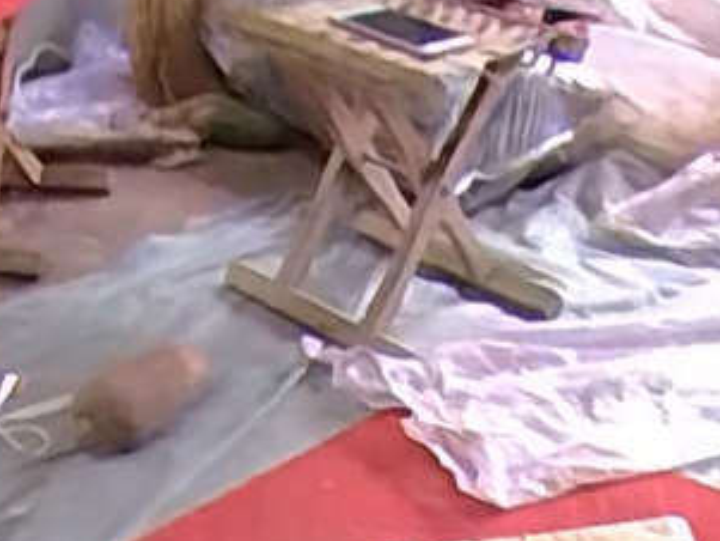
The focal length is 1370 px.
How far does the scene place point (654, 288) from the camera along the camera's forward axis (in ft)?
5.46

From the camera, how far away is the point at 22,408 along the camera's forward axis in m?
1.40

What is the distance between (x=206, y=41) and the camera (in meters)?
2.29

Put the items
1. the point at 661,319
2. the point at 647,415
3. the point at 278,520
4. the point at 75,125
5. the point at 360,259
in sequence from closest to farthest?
the point at 278,520 → the point at 647,415 → the point at 661,319 → the point at 360,259 → the point at 75,125

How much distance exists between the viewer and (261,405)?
142.6 cm

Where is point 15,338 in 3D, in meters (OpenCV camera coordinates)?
(-0.406, 0.081, 1.619)

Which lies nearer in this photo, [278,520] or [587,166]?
[278,520]

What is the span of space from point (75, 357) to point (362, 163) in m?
0.40

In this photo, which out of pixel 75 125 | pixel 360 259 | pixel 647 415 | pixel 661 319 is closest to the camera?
pixel 647 415

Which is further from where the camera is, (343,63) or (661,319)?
(661,319)

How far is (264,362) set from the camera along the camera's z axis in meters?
1.49

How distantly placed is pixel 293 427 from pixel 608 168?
2.315 feet

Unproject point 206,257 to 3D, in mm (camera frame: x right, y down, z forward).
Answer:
(-195, -16, 1751)

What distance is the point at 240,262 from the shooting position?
1700 mm

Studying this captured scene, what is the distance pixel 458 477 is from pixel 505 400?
143mm

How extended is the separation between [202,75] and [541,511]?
120.4 cm

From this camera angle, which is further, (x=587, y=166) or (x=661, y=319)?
(x=587, y=166)

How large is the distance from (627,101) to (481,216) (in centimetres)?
33.6

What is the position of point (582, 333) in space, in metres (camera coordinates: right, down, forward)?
(0.246, 0.070, 1.506)

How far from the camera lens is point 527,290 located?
1.59 meters

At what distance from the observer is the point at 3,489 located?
1279 millimetres

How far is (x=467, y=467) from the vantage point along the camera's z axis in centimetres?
126.8

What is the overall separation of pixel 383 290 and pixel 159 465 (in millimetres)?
444
